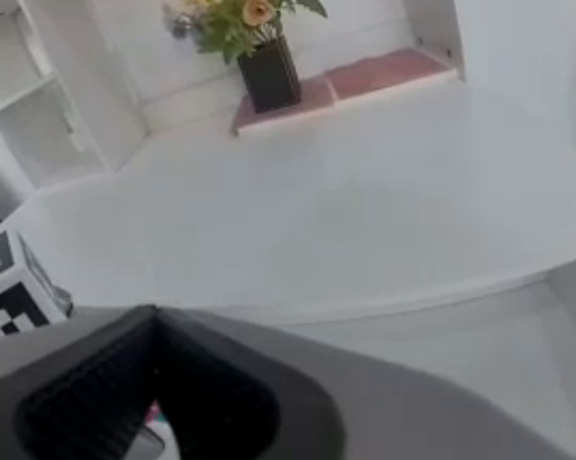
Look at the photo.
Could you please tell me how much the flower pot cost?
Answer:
Sorry, the photo can't tell me that.
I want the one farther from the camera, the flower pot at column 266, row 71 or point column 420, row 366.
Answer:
the flower pot at column 266, row 71
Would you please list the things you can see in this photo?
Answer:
Flowers, a dark pot, a reddish ledge, a white surface, white shelving, a black-and-white patterned object, and a gripper.
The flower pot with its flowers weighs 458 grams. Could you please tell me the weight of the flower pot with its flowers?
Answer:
The flower pot with its flowers weighs 458 grams.
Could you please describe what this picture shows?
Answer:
The picture shows a mostly empty white surface with a dark pot of flowers standing on a reddish ledge at the back, white shelving to the left, and part of a dark gripper in the foreground.
